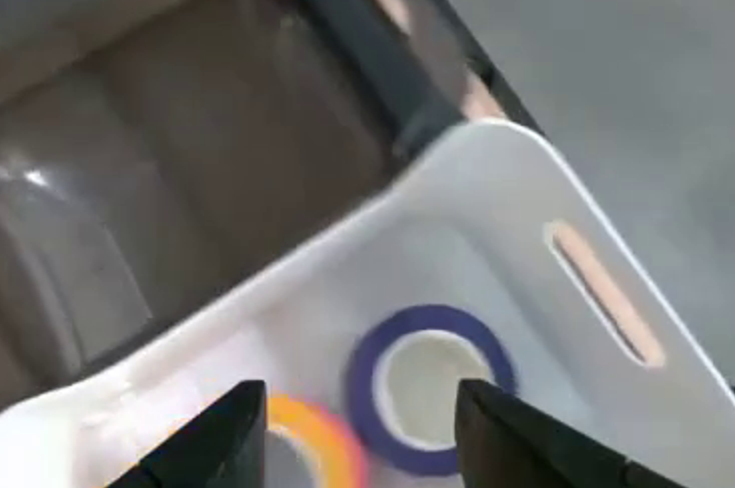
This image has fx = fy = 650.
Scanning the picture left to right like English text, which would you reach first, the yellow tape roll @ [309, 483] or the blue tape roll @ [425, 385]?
the yellow tape roll
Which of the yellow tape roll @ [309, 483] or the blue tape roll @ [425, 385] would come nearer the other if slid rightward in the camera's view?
the yellow tape roll
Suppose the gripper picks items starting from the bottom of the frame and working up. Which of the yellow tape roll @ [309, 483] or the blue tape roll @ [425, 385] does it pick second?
the blue tape roll
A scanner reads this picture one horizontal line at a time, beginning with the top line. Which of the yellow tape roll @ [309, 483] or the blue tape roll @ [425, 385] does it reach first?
the blue tape roll
